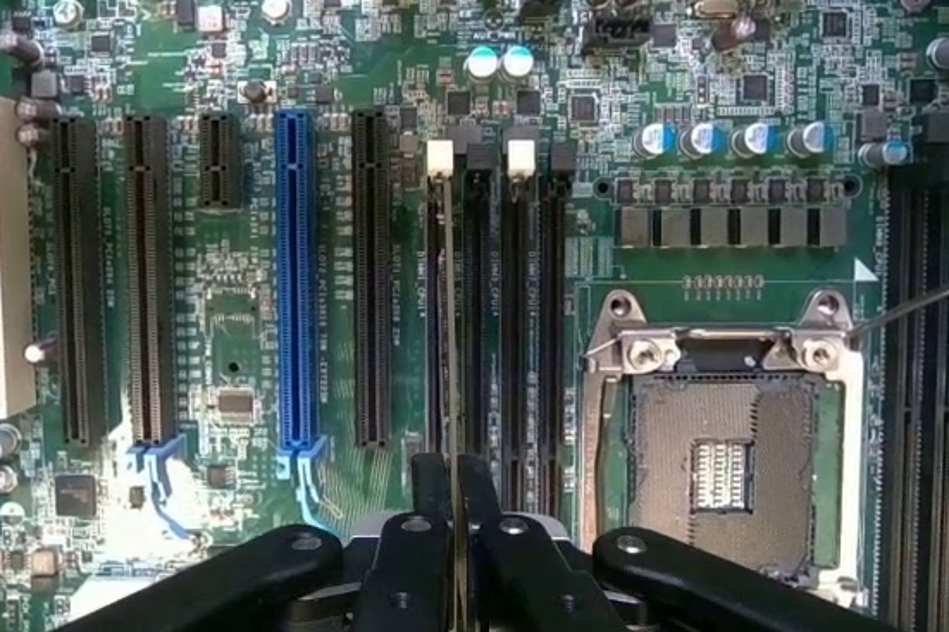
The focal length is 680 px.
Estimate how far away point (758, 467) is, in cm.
18.4
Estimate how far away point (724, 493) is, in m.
0.185
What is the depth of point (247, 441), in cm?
19.2
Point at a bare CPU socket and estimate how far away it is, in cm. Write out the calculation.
Position in the image: (720, 469)
Edges: (585, 438), (864, 446)
Size in the image = √((864 - 585)² + (446 - 438)²) = 279 px
True size ≈ 7.6 cm
Distance = focal length × true size / size in the image = 680 × 7.6 / 279 = 18.5 cm
